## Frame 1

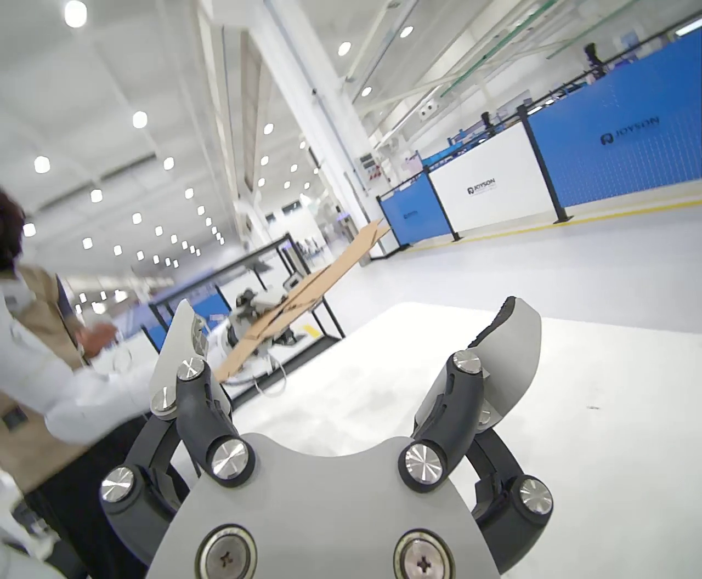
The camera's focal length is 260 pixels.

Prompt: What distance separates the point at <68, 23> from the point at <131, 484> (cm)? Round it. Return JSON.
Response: {"answer_cm": 414}

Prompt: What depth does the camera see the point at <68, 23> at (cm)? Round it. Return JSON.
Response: {"answer_cm": 217}

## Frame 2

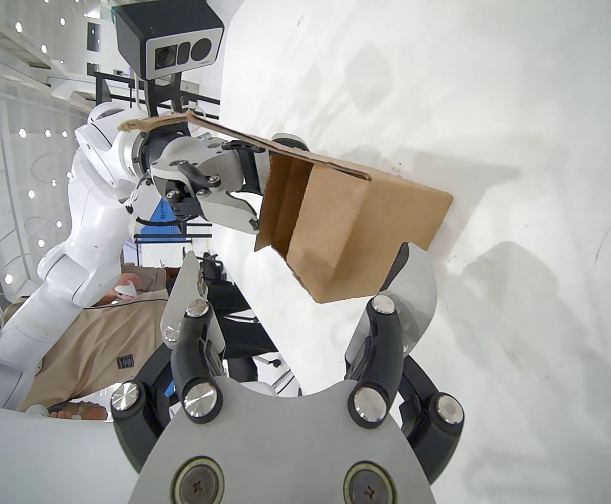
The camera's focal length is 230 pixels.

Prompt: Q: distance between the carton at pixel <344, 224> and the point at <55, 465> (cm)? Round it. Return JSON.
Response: {"answer_cm": 47}

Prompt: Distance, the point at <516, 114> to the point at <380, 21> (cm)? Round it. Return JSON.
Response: {"answer_cm": 15}

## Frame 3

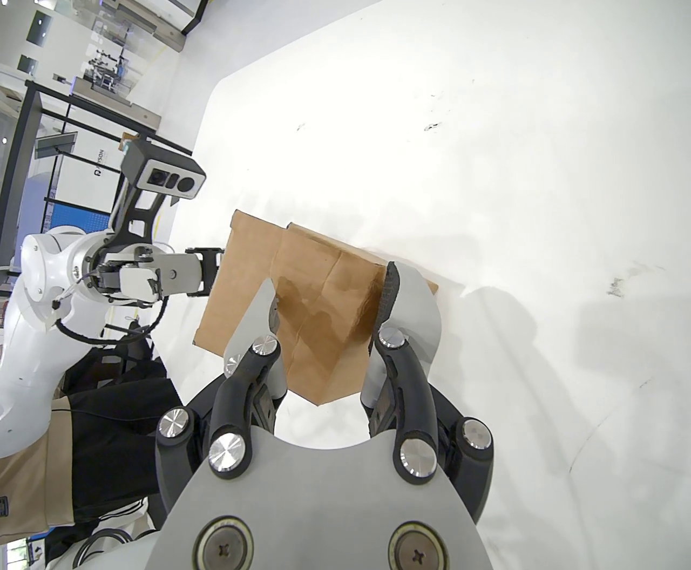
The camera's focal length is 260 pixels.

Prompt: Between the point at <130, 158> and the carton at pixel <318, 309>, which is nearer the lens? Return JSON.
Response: {"answer": "carton at pixel <318, 309>"}

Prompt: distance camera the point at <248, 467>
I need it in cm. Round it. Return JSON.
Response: {"answer_cm": 6}

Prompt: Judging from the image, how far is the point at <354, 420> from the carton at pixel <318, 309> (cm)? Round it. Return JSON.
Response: {"answer_cm": 14}

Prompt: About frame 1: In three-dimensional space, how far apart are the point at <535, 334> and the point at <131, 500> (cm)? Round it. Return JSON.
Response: {"answer_cm": 13}

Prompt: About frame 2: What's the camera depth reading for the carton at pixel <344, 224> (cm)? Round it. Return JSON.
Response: {"answer_cm": 12}

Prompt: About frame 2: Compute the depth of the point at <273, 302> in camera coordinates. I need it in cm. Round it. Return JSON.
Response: {"answer_cm": 39}

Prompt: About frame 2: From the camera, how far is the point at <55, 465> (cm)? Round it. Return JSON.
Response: {"answer_cm": 26}

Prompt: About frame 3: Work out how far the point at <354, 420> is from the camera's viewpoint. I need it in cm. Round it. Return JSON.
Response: {"answer_cm": 21}

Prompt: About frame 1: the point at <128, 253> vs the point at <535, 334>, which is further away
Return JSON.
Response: {"answer": "point at <128, 253>"}

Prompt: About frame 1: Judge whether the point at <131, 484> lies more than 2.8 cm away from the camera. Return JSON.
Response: {"answer": true}

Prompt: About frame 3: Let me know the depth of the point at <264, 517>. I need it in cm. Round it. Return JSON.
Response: {"answer_cm": 5}

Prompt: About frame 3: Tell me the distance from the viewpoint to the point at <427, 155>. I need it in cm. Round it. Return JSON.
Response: {"answer_cm": 20}

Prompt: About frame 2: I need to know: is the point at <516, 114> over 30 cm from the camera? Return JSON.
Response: {"answer": false}

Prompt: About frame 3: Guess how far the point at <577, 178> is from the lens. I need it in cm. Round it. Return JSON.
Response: {"answer_cm": 13}

